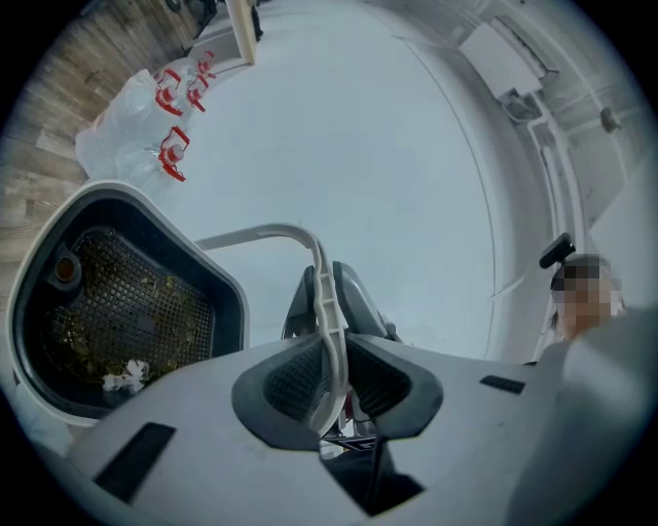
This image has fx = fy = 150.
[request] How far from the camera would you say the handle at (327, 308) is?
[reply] Somewhere near 4.3 inches.
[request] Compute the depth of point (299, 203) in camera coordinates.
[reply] 24.7 inches or so.
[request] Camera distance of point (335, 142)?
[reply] 24.5 inches from the camera.
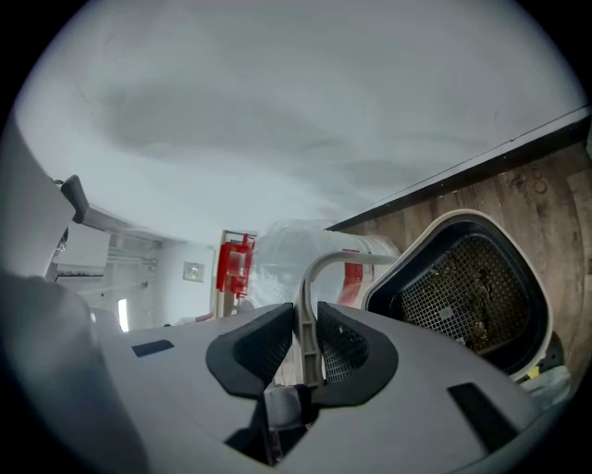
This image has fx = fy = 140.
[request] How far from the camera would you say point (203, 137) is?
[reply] Somewhere near 8.9 inches.
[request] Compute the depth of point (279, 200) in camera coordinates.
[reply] 20.1 inches or so.
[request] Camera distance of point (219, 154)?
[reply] 11.1 inches from the camera.
